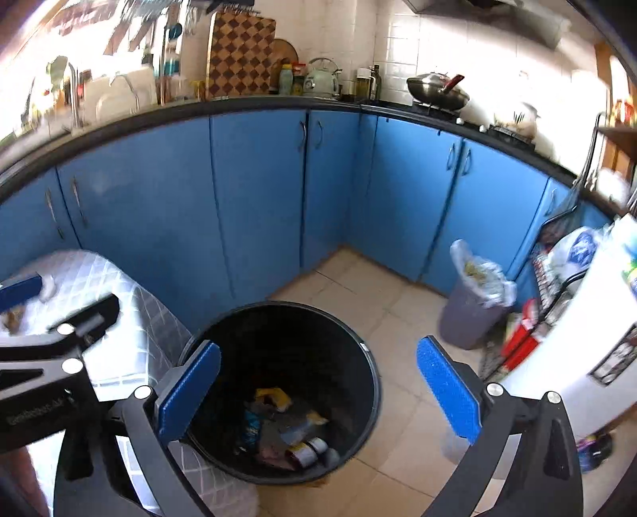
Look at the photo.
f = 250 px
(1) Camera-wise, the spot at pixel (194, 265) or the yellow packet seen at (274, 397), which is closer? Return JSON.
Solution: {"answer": "yellow packet seen at (274, 397)"}
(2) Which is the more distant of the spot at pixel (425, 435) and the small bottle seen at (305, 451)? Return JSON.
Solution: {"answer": "spot at pixel (425, 435)"}
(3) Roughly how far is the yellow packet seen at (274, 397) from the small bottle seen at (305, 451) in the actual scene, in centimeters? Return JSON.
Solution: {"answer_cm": 12.1}
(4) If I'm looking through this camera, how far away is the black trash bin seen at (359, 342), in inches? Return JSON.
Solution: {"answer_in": 10.7}
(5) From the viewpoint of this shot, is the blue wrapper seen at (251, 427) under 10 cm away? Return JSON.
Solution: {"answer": false}
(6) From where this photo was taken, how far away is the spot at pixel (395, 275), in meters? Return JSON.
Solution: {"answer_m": 1.229}
